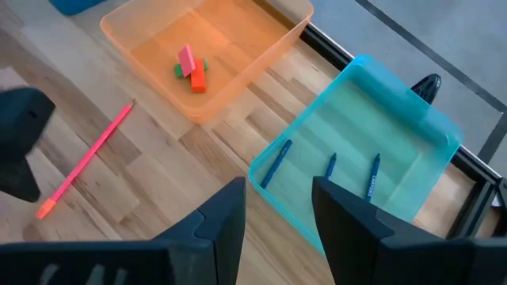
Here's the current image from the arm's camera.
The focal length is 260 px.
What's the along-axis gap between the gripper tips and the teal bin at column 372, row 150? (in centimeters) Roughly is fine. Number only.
27
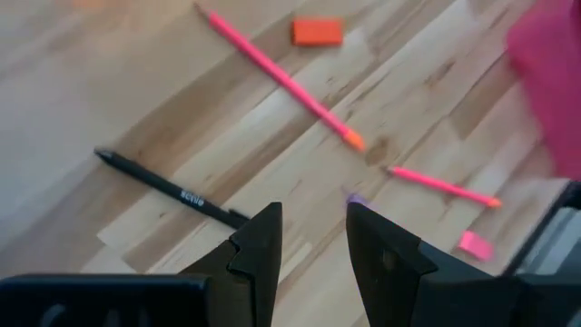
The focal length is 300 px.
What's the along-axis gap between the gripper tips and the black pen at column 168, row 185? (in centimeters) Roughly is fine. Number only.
10
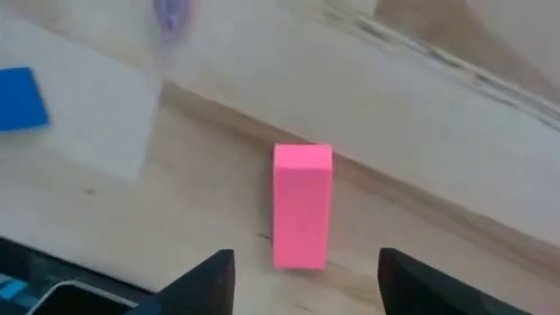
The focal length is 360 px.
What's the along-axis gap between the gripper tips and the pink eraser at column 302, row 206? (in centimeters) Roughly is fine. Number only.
3
